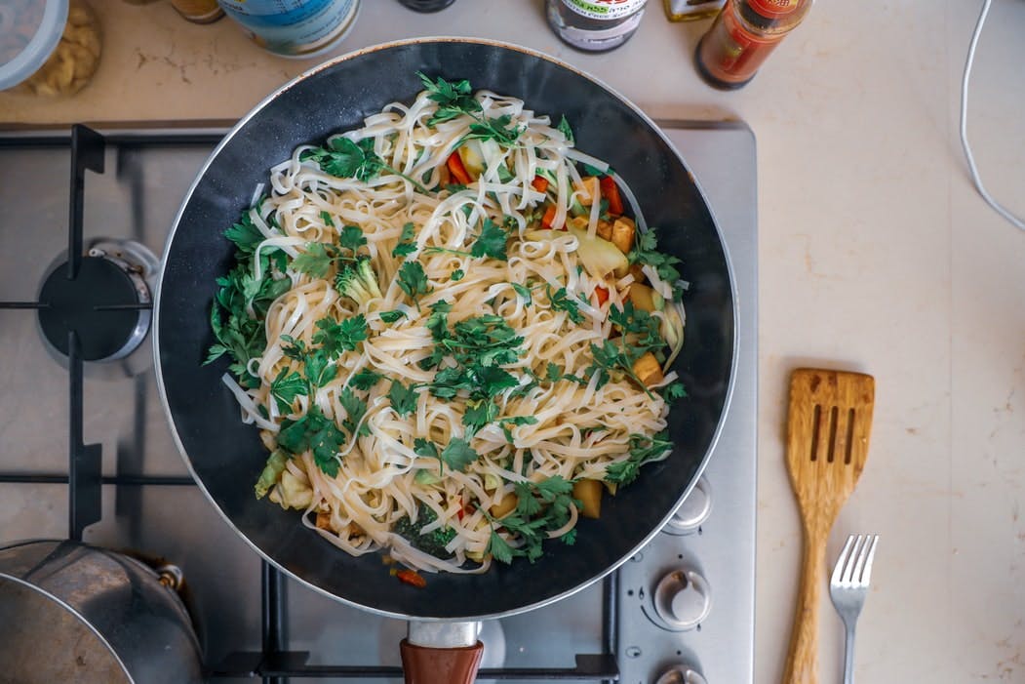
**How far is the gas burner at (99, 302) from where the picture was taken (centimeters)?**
50 centimeters

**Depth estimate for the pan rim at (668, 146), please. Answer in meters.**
0.46 meters

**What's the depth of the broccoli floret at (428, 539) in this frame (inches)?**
20 inches

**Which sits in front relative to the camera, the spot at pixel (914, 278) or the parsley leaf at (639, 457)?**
The parsley leaf at (639, 457)

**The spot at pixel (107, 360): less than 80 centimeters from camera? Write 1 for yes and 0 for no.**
1

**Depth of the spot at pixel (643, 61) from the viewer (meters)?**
0.55 meters

